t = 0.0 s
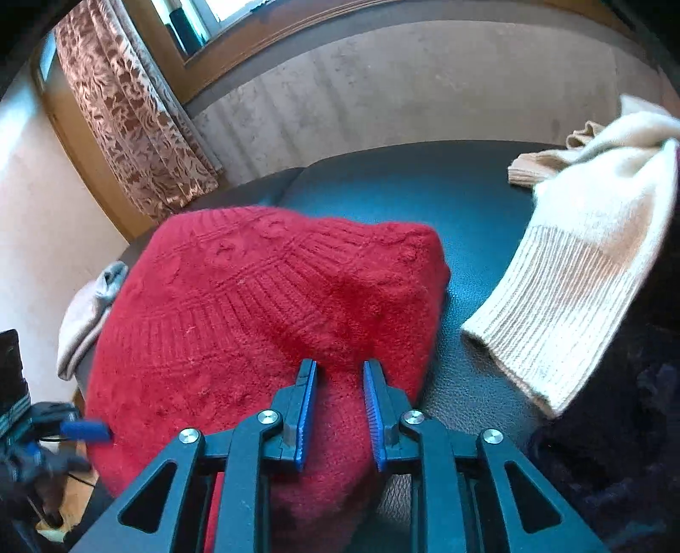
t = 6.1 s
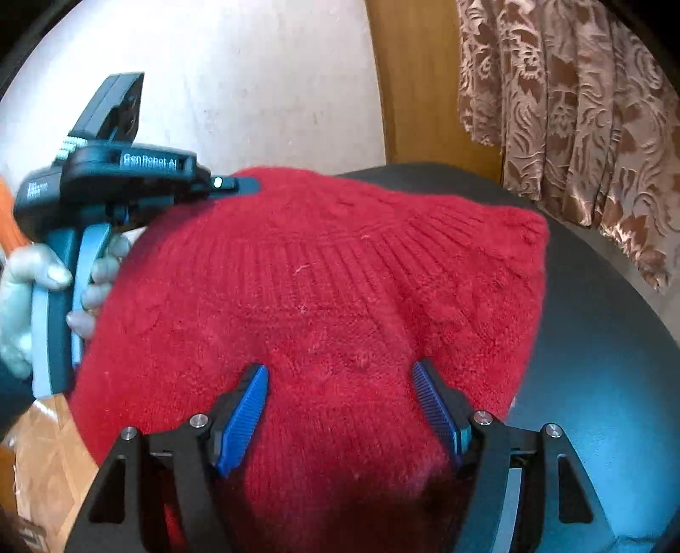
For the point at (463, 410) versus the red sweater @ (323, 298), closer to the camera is the point at (463, 410).
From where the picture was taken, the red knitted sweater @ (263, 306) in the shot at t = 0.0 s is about 0.131m away.
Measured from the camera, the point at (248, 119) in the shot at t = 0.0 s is 0.577m away.
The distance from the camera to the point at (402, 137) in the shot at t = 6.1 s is 1.241m.
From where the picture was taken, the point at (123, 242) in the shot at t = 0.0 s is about 1.465m away.
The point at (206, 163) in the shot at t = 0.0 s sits 0.617m from the camera.
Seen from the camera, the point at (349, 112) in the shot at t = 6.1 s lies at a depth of 1.213m.
